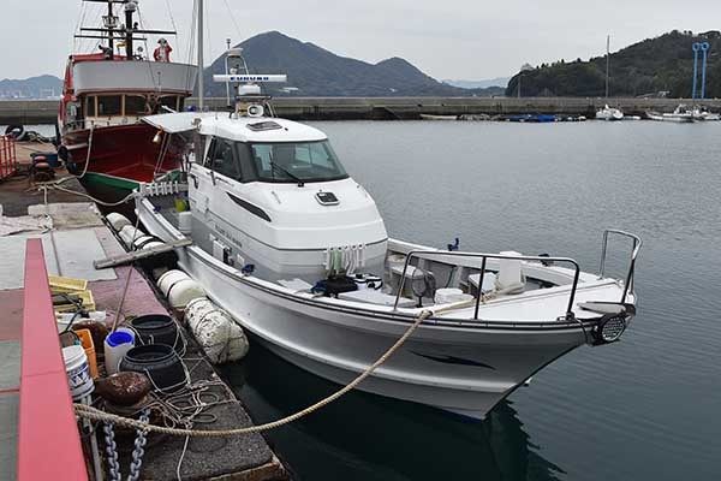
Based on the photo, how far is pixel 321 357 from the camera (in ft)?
27.1

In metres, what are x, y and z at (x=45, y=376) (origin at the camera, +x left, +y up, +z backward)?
(1.77, -0.76, -3.83)

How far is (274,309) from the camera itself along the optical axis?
8672mm

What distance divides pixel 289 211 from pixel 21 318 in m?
3.41

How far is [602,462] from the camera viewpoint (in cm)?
748

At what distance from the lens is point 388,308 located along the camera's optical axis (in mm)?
7332

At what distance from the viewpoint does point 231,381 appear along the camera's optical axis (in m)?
9.12

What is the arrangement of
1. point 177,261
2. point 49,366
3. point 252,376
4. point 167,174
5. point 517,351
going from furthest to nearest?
point 167,174, point 177,261, point 252,376, point 517,351, point 49,366

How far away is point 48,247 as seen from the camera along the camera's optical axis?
1102 cm

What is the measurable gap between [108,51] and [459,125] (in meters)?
59.7

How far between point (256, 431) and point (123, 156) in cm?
1599

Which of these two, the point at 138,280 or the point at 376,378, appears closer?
the point at 376,378

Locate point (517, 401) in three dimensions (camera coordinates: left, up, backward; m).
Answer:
(-2.06, -2.11, -8.96)

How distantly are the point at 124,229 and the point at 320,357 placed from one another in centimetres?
728

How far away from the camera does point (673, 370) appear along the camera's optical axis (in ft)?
32.3

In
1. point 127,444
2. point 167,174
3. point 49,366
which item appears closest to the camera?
point 49,366

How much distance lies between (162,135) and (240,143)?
6.86m

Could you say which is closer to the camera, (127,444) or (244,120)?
(127,444)

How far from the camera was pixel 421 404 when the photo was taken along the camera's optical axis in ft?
26.0

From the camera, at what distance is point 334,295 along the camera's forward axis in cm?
817

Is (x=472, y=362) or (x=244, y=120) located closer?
(x=472, y=362)

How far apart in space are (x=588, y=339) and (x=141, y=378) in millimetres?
4214

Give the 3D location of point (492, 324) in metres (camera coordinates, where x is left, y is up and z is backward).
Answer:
(-1.30, -0.83, -6.74)
